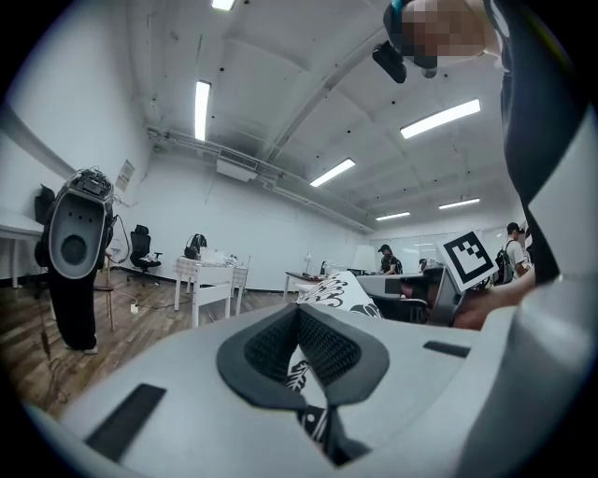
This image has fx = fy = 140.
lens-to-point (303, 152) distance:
3.35 m
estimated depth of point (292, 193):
3.84 m
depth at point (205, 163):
3.10 m
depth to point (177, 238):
2.71 m
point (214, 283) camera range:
0.82 m
